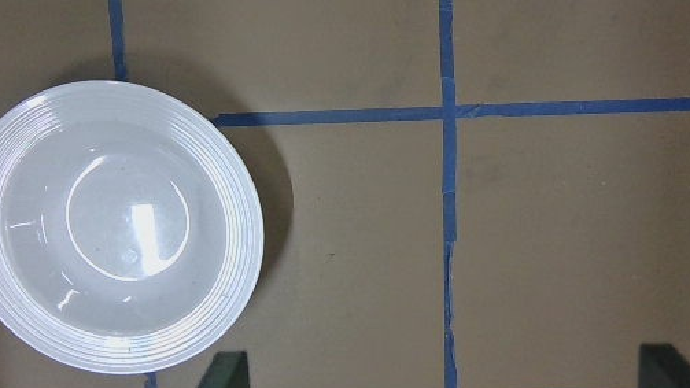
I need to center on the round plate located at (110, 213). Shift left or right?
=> left
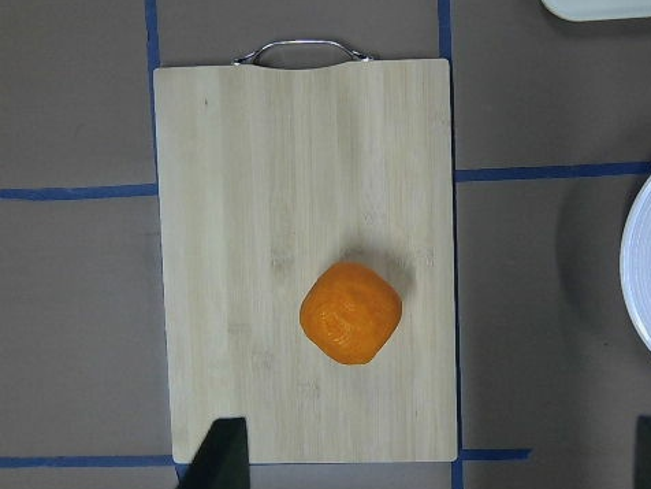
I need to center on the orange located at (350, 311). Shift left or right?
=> left
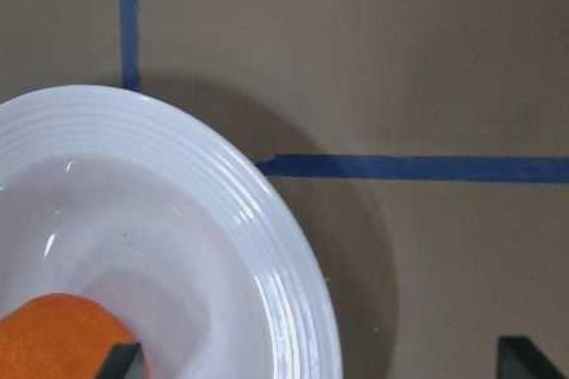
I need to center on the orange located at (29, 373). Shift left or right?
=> left
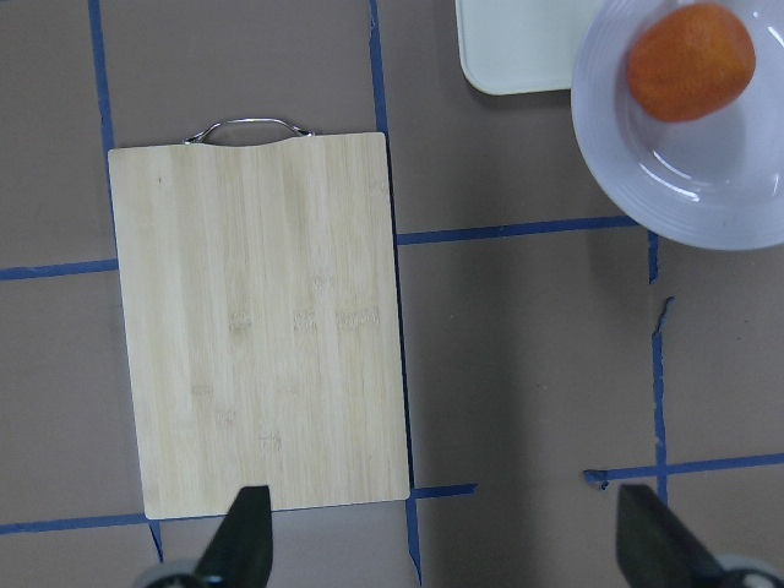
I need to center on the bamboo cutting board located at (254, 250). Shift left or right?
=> left
